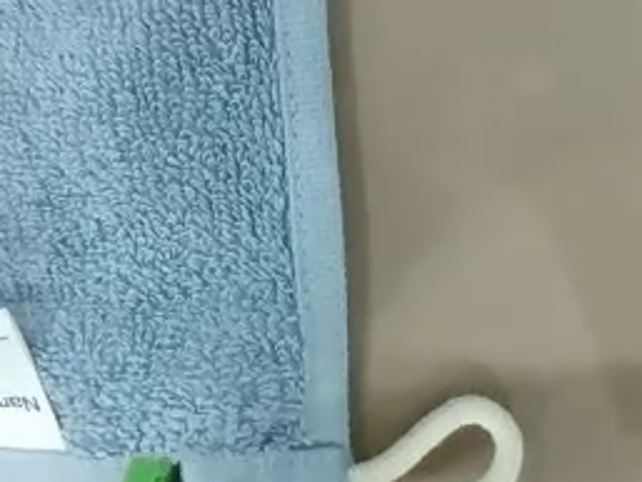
The camera's distance to point (33, 298) is greater than its distance to point (590, 58) by 2 cm.
The camera is separated from point (111, 268) by 15 cm.
Point (425, 428) has a depth from the camera of 15 cm.
Measured from the camera, point (423, 370) is 15 cm away.
The distance from the camera to point (163, 36) is 14 cm.
In this image, the depth of point (330, 181) is roughly 14 cm.
